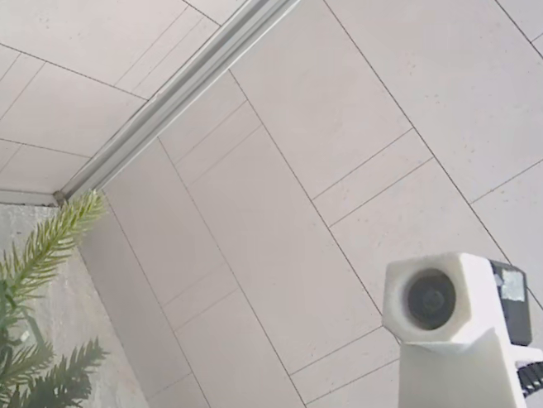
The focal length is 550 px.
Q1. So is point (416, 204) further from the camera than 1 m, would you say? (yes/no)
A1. No

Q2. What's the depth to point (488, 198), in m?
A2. The depth is 0.645 m.

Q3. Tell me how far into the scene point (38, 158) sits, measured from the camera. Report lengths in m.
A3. It's 0.679 m away.

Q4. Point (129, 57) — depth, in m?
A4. Estimated at 0.633 m.

